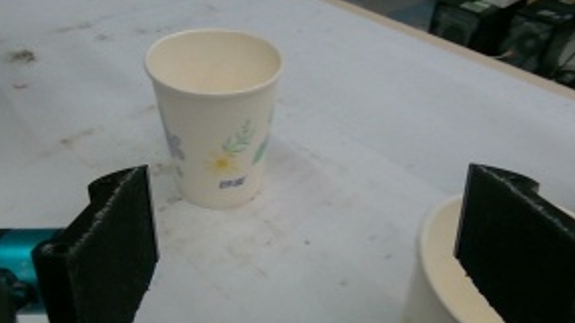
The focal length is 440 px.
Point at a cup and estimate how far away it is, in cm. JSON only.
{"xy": [211, 67], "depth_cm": 24.9}
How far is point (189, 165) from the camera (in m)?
0.236
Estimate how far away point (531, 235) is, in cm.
8.0
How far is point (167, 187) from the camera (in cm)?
26.7
